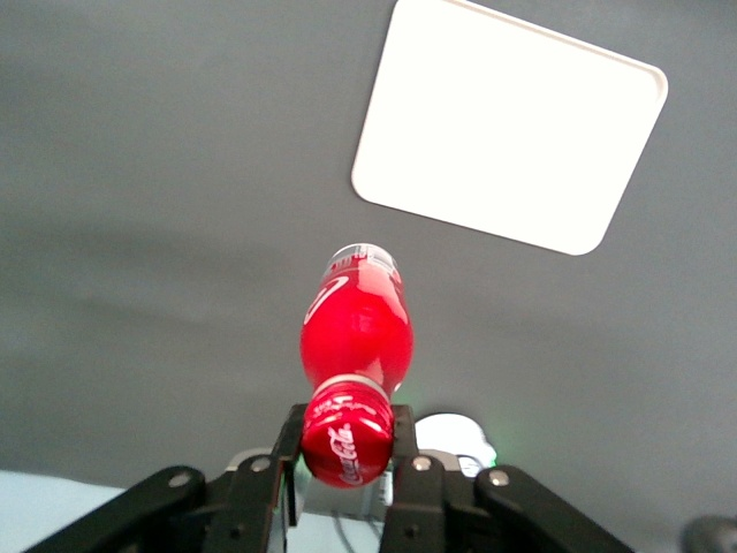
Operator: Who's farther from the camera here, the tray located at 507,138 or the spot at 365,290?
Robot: the tray located at 507,138
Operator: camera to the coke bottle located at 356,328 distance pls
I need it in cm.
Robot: 17.2 centimeters
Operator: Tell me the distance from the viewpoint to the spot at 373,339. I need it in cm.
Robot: 17.1 centimeters
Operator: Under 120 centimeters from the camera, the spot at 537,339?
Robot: yep
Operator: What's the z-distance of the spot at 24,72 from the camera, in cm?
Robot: 52.9 centimeters
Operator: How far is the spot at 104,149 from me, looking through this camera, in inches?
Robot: 22.3 inches
